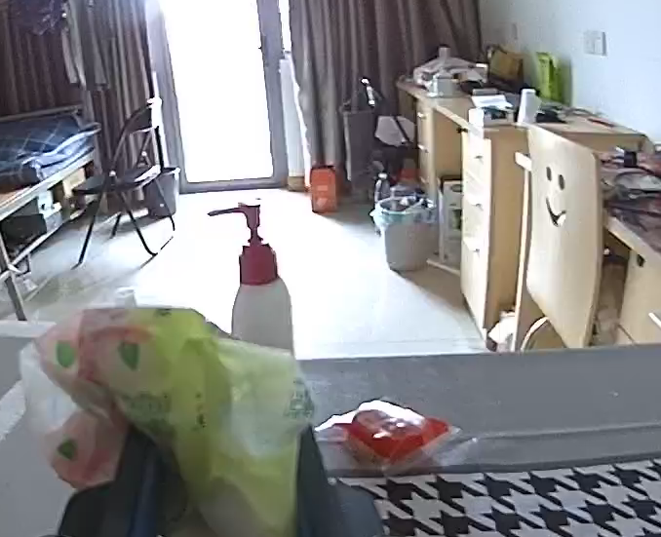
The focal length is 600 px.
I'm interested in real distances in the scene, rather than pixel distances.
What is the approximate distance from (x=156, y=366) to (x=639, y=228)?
37.81 inches

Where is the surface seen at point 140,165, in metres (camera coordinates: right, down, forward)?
(-1.048, -0.587, 3.200)

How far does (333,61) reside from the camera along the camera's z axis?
353.9 cm

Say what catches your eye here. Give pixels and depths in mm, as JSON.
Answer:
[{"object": "snack bag", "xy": [208, 402], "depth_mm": 106}]

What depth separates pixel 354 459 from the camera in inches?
16.84

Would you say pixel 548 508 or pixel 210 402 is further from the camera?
pixel 548 508

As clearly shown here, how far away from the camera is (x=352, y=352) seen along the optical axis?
2049 millimetres

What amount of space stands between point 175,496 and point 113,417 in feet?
0.081

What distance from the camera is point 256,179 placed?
3.995 meters

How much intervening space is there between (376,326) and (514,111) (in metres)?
0.916

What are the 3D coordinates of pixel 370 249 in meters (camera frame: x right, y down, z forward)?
(0.199, -0.095, 2.929)

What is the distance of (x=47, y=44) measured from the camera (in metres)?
3.372

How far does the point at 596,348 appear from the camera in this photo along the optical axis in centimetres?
55.7

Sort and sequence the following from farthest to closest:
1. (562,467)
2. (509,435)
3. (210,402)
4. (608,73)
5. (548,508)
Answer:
(608,73) > (509,435) > (562,467) > (548,508) > (210,402)

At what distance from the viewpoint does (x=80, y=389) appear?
12.1 cm

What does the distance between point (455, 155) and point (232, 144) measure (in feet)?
5.937

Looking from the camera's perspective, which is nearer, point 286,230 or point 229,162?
point 286,230

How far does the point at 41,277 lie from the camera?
8.851 feet
